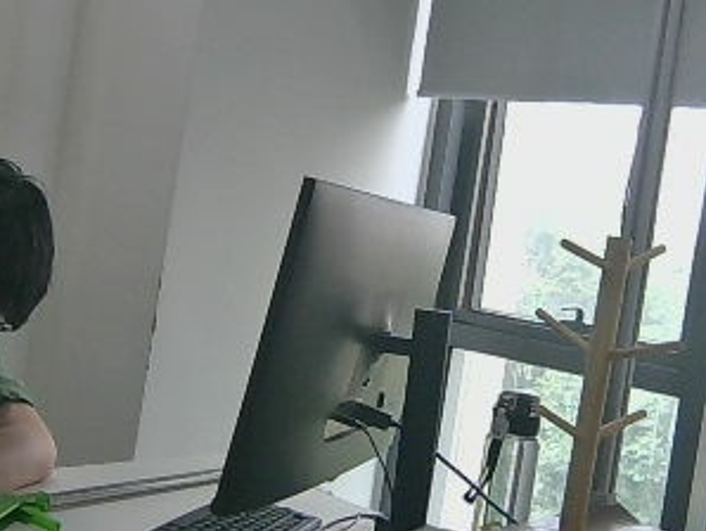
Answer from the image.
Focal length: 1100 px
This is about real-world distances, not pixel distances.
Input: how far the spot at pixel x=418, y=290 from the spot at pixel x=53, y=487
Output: 57.0cm
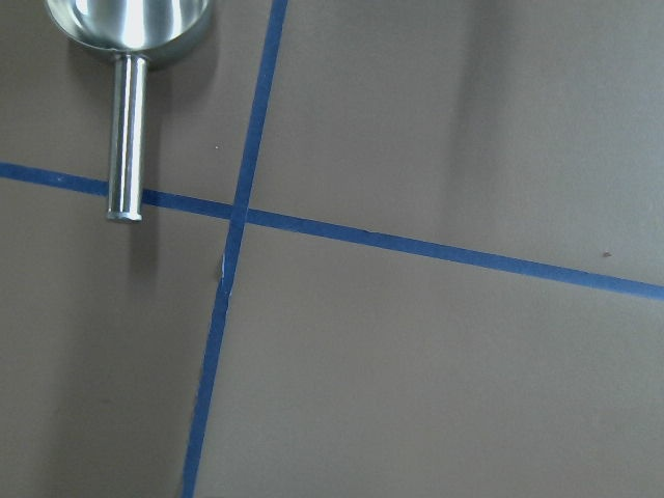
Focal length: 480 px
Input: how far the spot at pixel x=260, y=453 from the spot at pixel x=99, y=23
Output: 29.3cm
